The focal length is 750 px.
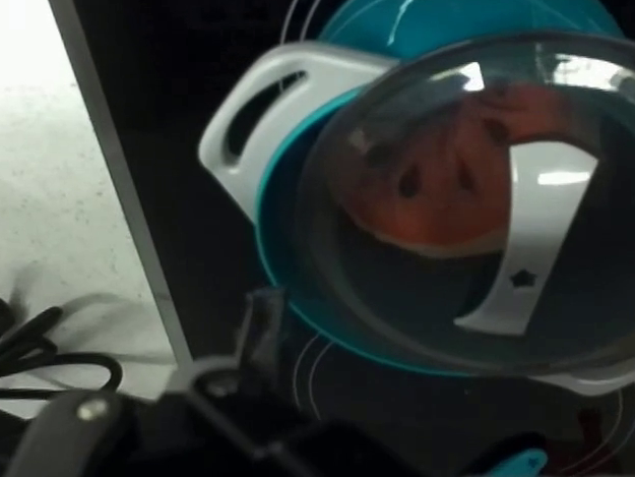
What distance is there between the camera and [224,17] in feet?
0.842

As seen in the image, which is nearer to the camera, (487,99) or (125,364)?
(487,99)

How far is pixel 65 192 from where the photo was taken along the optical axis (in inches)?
13.22

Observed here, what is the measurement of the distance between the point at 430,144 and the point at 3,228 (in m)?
0.258

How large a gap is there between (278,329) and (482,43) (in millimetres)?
73

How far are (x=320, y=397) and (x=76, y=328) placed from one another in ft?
0.449

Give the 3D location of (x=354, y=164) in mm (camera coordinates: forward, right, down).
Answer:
(181, 9, -18)

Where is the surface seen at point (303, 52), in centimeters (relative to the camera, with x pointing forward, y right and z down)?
(16.9, -0.3, -4.3)

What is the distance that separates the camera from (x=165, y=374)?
424 millimetres

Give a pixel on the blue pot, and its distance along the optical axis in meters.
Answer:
(467, 4), 0.193 meters

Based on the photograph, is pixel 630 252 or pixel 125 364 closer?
pixel 630 252

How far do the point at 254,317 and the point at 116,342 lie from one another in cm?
28.9

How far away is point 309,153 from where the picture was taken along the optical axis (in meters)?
0.186

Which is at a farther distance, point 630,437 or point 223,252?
point 630,437

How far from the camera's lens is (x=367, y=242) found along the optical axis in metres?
0.197

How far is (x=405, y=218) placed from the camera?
0.619ft

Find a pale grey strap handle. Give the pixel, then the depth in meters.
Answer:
[537, 237], 0.174 meters

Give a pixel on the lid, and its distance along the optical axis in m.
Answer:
(629, 256), 0.189 m

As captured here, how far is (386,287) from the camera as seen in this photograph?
205 millimetres

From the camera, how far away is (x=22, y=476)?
9.7cm
